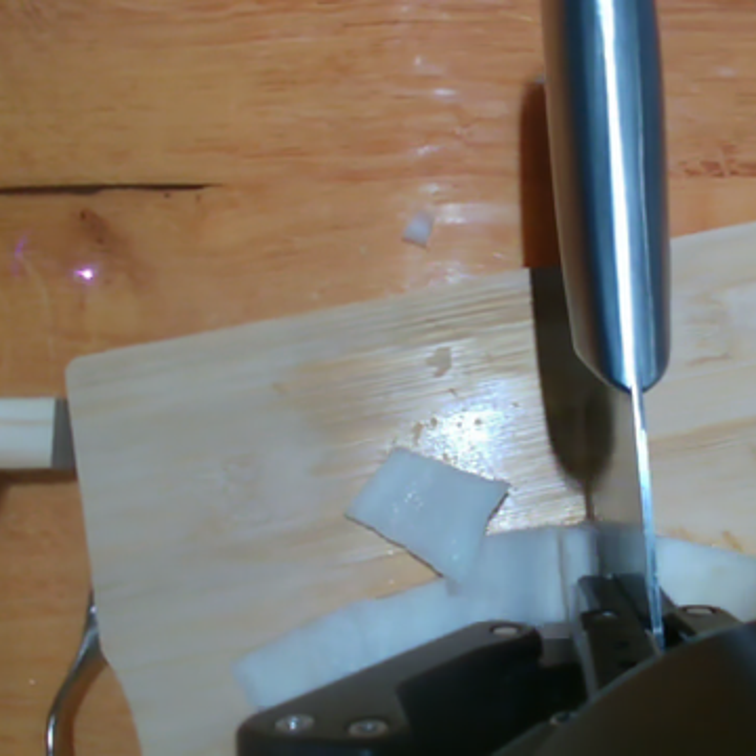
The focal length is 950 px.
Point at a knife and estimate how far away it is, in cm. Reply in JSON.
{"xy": [603, 59], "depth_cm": 17.3}
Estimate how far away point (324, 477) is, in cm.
25.7
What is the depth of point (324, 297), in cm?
28.1
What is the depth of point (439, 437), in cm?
25.9
